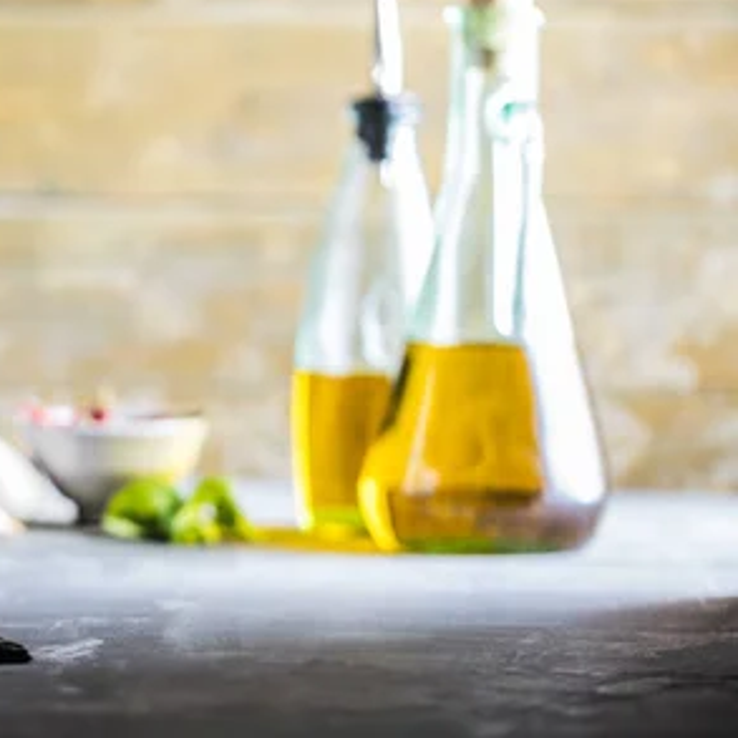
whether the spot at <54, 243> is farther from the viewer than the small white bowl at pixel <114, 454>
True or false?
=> True.
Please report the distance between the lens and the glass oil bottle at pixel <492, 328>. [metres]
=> That's 1.433 metres.
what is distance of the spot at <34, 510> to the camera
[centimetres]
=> I'd estimate 161.5 centimetres.
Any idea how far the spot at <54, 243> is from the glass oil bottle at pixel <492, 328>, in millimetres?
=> About 536 millimetres, straight-line.
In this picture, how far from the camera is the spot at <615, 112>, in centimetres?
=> 194.7 centimetres.
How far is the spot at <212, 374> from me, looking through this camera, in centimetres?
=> The spot at <212, 374> sits about 194.7 centimetres away.
